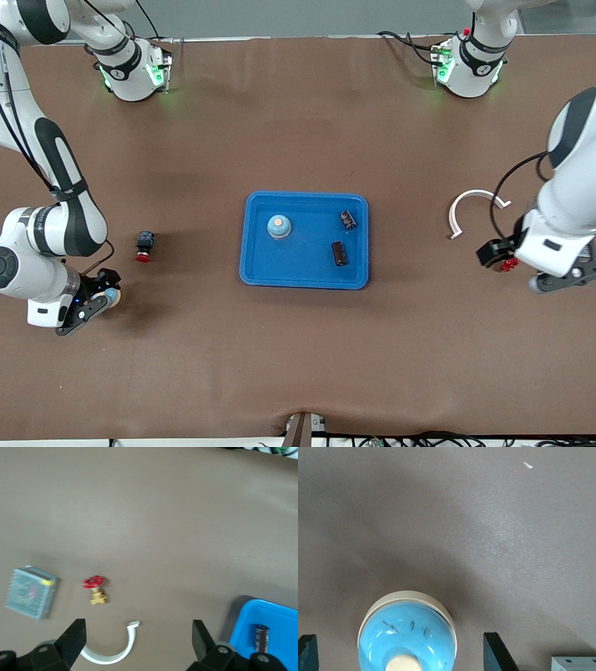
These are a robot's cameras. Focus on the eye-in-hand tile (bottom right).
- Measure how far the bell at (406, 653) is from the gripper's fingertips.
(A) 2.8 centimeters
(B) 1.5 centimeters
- (B)
